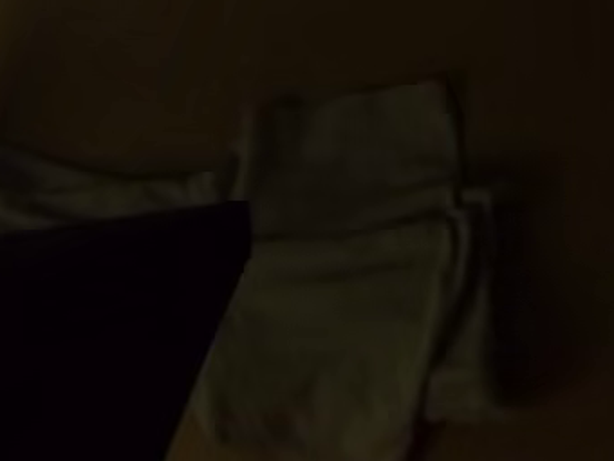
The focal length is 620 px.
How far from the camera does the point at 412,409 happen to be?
1.288 ft

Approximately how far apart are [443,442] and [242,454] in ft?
0.481

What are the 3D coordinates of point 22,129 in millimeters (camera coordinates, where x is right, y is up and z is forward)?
(-300, 85, 597)

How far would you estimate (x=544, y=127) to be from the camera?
1.269ft

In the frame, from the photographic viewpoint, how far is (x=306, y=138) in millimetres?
458

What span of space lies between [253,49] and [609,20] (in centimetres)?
28.0

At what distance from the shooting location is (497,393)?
0.375 metres

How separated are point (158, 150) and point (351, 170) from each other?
0.576 feet

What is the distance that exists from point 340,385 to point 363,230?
0.109m

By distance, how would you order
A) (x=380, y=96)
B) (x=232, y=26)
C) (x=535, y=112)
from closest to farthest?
(x=535, y=112) < (x=380, y=96) < (x=232, y=26)

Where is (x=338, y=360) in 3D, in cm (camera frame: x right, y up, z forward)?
(1.9, -8.9, 41.9)

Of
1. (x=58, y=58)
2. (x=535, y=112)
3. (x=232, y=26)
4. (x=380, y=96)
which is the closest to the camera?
(x=535, y=112)

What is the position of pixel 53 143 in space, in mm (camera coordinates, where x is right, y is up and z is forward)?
(-250, 70, 571)

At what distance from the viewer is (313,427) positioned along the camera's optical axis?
0.421m

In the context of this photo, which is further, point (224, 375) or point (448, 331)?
point (224, 375)

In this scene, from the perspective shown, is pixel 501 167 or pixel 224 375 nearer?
pixel 501 167

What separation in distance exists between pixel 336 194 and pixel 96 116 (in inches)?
10.07

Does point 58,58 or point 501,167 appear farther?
point 58,58

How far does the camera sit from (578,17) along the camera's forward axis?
38.6 centimetres

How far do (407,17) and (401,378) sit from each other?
26.2 centimetres

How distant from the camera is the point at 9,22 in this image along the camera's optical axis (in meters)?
0.646

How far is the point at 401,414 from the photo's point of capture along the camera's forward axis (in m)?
0.395

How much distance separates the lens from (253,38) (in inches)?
19.44
